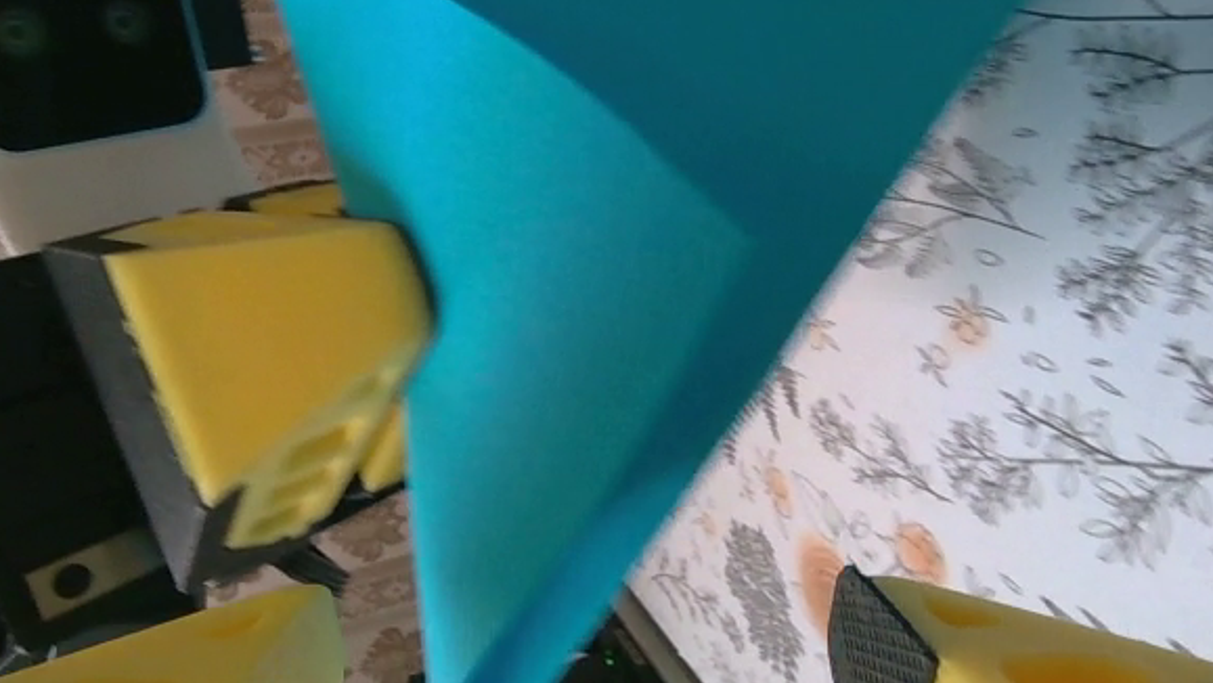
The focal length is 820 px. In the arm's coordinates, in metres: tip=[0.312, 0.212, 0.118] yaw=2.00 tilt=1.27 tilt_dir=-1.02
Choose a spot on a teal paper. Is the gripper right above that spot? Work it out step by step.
Teal paper: at (503, 3)
Where the gripper would land: (592, 616)
Error right in the picture: about -0.022 m
Error up in the picture: about 0.063 m
Picture right, in the arm's axes = (cos(yaw), sin(yaw)) = (cos(2.00), sin(2.00)) = (-0.416, 0.909)
Picture up, in the arm's axes = (-sin(yaw), cos(yaw)) = (-0.909, -0.416)
Move = error right * picture right + error up * picture up = -0.022 * (-0.416, 0.909) + 0.063 * (-0.909, -0.416) = (-0.048, -0.046) m
New position = tip + move = (0.312, 0.212) + (-0.048, -0.046) = (0.264, 0.166) m
Distance to move = sqrt((-0.048)^2 + (-0.046)^2) = 0.066 m
Lined up (within 0.02 m)? 0.066 >= 0.02, so no
